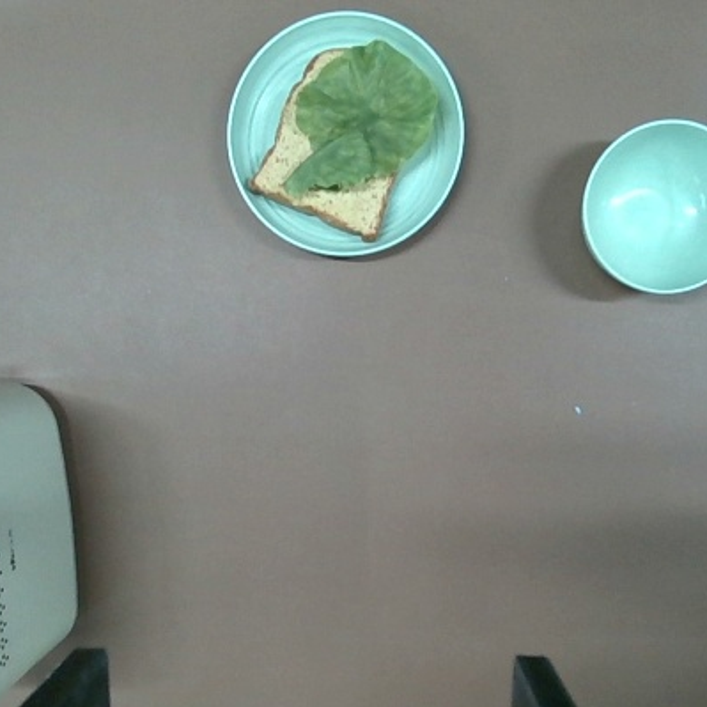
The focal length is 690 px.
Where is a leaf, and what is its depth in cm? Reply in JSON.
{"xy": [367, 110], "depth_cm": 56.8}
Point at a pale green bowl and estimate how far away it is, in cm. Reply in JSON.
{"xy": [670, 190], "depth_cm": 57.7}
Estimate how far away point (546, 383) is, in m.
0.61
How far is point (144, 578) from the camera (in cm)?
64.5
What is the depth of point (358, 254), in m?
0.59
